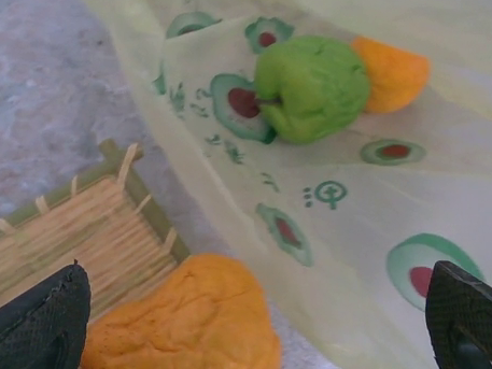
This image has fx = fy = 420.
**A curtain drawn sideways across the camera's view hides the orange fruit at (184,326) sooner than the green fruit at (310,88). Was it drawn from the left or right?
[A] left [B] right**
A

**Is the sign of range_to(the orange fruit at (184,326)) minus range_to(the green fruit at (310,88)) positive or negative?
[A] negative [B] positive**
A

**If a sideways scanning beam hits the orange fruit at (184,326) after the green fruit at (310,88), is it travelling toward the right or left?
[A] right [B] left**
B

